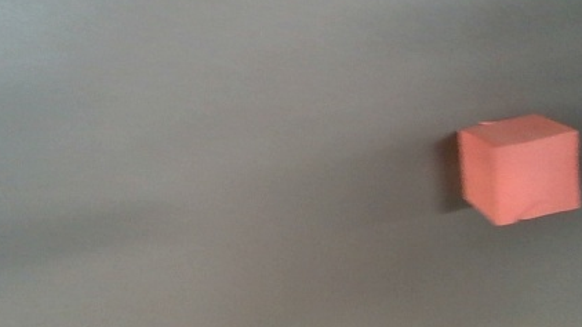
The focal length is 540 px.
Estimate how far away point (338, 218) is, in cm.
42.3
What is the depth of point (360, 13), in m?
0.382
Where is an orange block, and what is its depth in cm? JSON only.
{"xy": [520, 173], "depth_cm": 36.7}
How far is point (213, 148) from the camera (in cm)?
39.6
